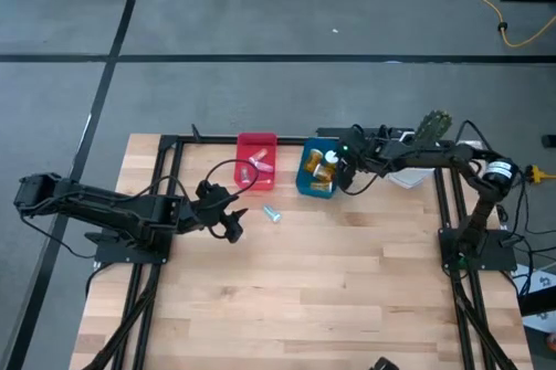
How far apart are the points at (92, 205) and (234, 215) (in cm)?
31.7
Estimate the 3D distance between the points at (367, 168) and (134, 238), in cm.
62.5
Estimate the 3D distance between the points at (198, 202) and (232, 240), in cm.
15.6
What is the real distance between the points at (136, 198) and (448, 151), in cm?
68.2
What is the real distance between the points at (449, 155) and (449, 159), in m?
0.010
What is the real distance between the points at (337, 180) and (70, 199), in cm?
65.5
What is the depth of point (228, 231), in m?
0.883
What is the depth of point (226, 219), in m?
0.899
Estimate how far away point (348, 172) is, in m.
1.030
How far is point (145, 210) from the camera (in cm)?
77.0
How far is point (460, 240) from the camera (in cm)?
93.9
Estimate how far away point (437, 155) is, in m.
0.761
